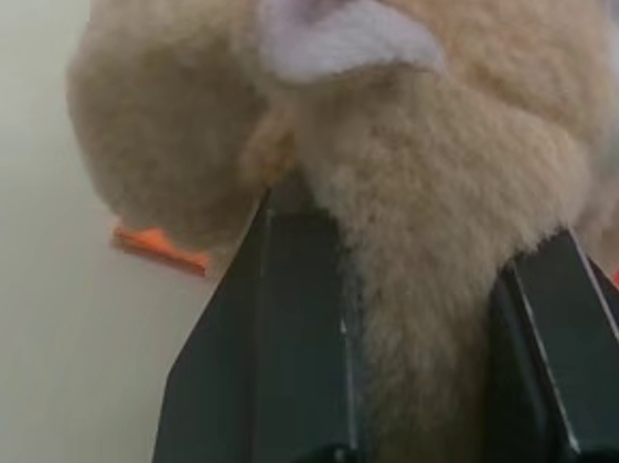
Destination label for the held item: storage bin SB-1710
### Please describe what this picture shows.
The picture shows a close view of a tan plush toy with a whitish patch held between two black gripper fingers, with a pale surface and a small orange item behind it.

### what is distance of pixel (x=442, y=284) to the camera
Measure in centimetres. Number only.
7.0

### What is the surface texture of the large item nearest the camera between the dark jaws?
Its surface is soft and fuzzy, with short pile.

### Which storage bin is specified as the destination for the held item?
The specified destination is storage bin SB-1710.

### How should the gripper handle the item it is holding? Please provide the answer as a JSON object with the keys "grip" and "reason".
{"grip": "gentle but secure", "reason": "The item is soft and compressible, so a moderate squeeze should hold it without straining the fabric."}

